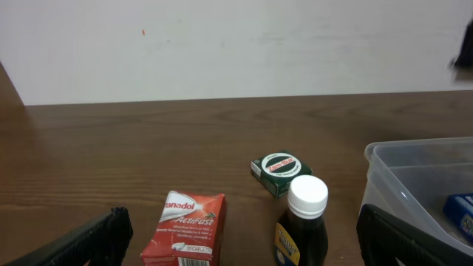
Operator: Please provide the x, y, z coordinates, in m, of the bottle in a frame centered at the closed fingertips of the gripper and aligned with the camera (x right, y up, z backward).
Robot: (0.053, -0.055, -0.102)
